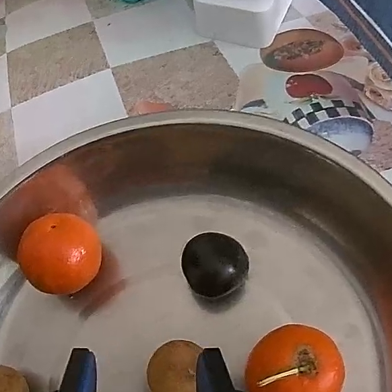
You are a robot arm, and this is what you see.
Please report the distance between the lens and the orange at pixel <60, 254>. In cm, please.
16.6 cm
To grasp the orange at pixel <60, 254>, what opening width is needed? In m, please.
0.036 m
